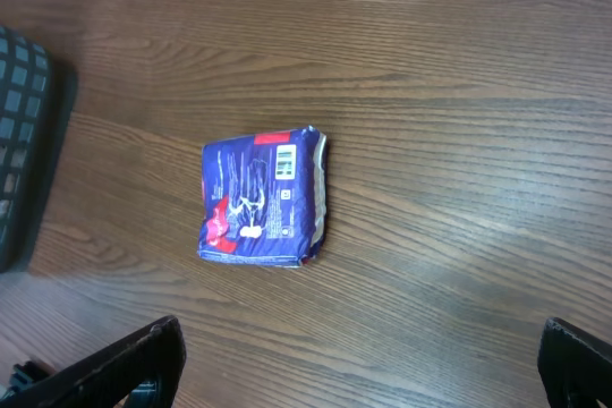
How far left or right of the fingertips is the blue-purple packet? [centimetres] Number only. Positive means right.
-9.1
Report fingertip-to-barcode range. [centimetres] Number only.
26.6
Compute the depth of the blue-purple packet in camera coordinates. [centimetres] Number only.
34.4
